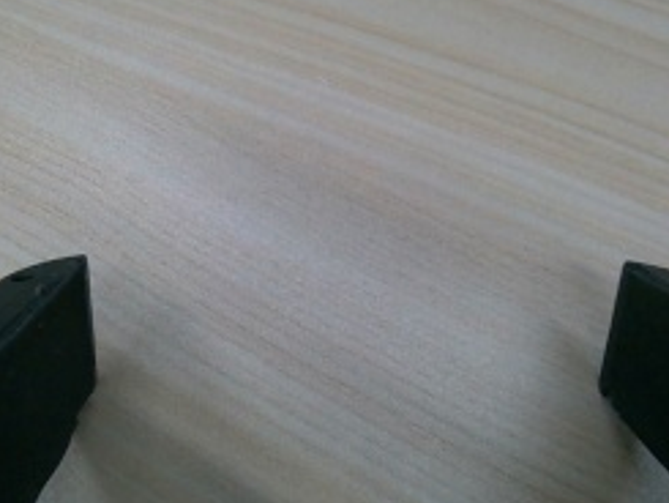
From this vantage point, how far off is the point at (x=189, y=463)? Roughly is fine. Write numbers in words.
four inches
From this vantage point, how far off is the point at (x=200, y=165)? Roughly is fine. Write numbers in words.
five inches
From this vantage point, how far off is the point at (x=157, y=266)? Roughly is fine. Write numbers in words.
four inches
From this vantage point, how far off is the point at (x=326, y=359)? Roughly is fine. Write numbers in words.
four inches
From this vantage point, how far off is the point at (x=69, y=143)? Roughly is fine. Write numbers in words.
five inches
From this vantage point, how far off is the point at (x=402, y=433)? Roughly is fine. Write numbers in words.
four inches
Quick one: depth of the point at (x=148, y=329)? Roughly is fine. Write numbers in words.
four inches
